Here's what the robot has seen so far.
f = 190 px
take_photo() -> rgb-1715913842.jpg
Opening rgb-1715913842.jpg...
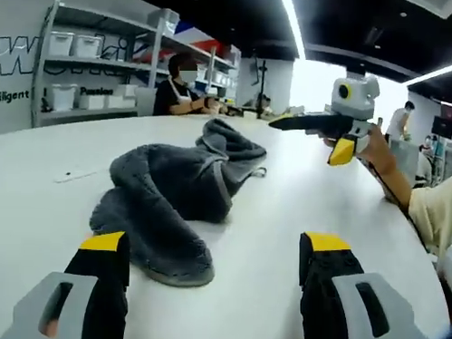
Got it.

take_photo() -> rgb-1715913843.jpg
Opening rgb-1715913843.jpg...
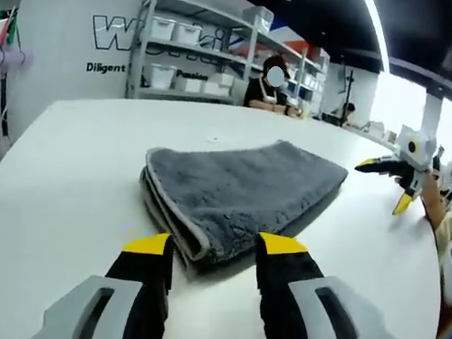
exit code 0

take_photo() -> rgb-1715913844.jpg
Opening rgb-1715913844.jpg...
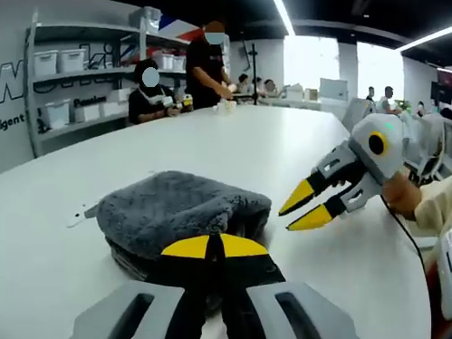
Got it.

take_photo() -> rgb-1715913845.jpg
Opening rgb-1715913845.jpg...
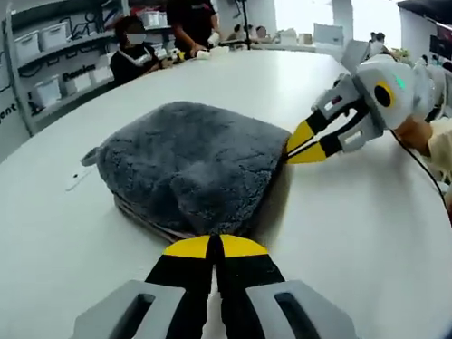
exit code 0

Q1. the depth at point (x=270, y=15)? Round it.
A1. Approx. 13 feet.

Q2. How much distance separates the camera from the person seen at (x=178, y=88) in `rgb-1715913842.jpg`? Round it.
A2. Approx. 5 feet.

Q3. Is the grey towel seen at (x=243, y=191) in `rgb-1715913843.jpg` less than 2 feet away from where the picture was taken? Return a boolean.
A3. True

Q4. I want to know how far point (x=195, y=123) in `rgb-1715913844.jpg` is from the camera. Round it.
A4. Approx. 3 feet.

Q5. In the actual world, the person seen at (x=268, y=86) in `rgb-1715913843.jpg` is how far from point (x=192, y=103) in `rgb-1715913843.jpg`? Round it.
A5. Approx. 3 feet.

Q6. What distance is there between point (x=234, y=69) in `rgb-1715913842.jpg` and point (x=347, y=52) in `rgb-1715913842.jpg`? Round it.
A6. Approx. 11 feet.

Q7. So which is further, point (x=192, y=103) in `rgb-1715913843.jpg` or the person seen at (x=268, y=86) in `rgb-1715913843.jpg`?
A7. The person seen at (x=268, y=86) in `rgb-1715913843.jpg`.

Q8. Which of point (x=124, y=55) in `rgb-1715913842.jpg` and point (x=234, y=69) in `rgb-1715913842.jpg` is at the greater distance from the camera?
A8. Point (x=234, y=69) in `rgb-1715913842.jpg`.

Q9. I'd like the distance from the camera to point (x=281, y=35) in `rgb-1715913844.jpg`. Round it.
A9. Approx. 15 feet.

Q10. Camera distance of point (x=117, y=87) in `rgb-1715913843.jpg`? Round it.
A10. Approx. 7 feet.

